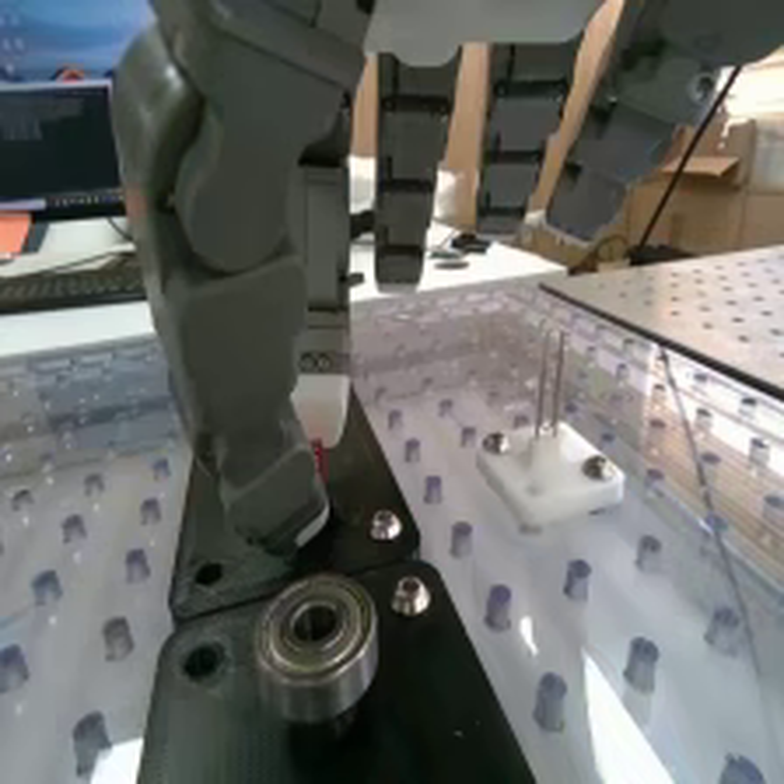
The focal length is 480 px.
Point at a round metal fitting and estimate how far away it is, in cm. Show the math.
Position in the image: (292, 645)
Edge pixels: (257, 649), (376, 649)
Apparent span = 376 - 257 = 119 px
True span ≈ 2.2 cm
Depth = focal length * true span / apparent span = 480 * 2.2 / 119 = 8.9 cm
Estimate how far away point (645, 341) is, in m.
0.275
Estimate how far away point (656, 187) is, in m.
2.896
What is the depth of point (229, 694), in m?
0.098
